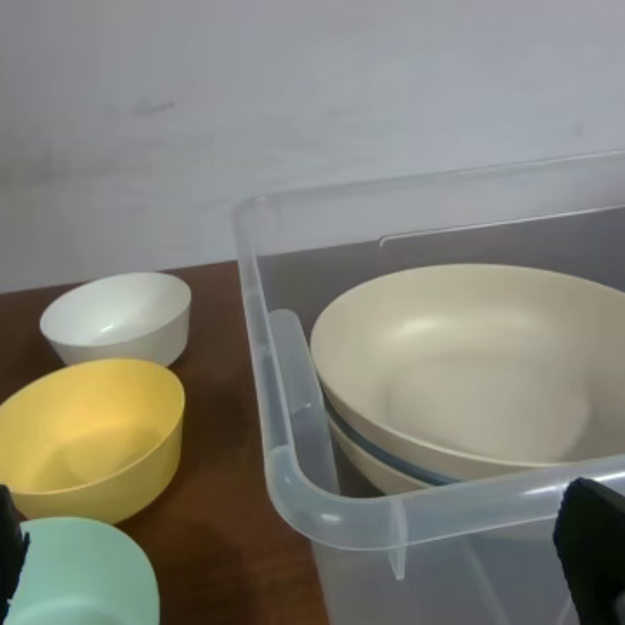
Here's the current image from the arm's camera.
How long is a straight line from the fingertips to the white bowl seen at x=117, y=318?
436 millimetres, roughly.
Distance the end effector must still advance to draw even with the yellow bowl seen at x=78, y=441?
228 millimetres or so.
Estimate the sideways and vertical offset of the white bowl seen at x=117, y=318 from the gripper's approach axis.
The in-plane displacement from the gripper axis to the white bowl seen at x=117, y=318 amounts to 159 millimetres to the left and 152 millimetres down.
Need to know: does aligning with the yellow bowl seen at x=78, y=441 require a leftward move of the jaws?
Yes
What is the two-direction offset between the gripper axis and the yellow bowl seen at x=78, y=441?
The gripper should go 144 millimetres to the left and 169 millimetres down.
